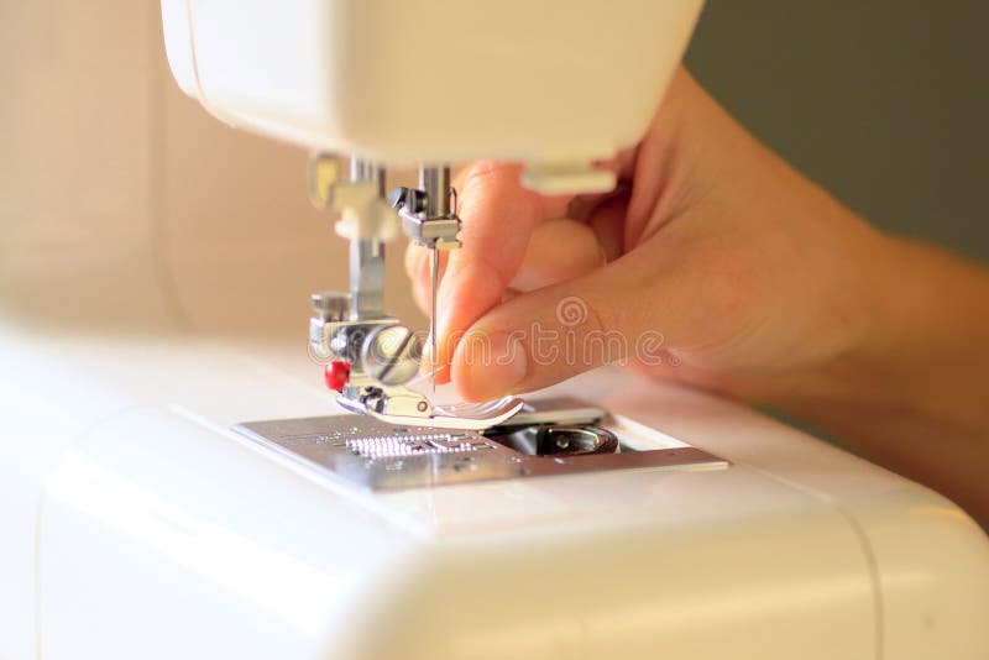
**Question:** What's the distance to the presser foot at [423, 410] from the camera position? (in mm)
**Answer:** 459 mm

